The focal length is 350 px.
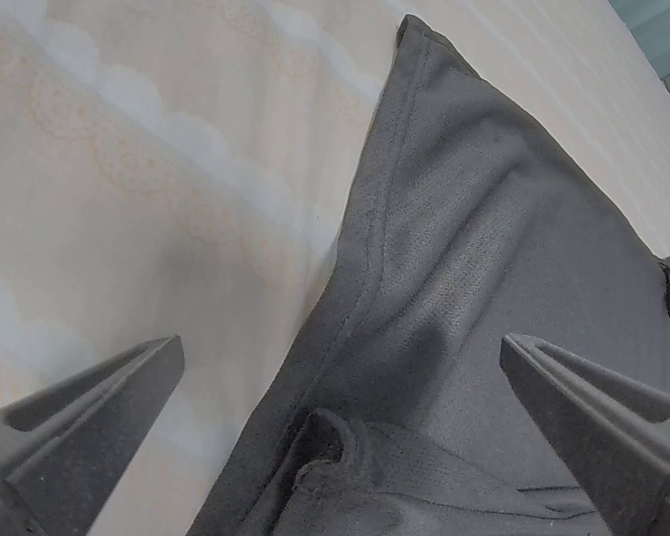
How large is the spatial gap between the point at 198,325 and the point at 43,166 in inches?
2.64

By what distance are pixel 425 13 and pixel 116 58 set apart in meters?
0.184

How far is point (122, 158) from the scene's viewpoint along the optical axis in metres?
0.094

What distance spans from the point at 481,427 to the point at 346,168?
0.413 ft

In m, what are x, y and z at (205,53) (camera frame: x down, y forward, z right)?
(-0.078, 0.108, -0.050)

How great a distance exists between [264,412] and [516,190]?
165 mm

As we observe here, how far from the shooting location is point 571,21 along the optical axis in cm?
35.1

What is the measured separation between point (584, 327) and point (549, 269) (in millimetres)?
57

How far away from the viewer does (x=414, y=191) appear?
14.1 cm

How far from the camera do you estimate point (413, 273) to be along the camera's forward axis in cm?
13.5

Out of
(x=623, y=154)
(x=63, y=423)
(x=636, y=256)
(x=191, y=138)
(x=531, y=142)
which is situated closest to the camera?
(x=63, y=423)

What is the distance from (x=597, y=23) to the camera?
0.457 m

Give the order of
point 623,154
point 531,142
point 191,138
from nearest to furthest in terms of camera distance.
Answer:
point 191,138 < point 531,142 < point 623,154

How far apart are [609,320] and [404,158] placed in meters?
0.214

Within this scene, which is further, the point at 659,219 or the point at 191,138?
the point at 659,219

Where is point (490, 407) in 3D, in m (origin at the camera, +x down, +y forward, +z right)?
(0.065, 0.148, 0.068)

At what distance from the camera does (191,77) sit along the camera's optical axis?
0.106m

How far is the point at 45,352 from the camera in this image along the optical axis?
0.267ft

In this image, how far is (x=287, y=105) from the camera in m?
0.124

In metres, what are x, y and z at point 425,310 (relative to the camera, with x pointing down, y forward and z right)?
(0.017, 0.134, 0.035)

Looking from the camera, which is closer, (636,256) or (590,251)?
(590,251)

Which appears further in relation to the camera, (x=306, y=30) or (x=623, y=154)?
(x=623, y=154)

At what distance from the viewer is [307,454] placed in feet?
0.340
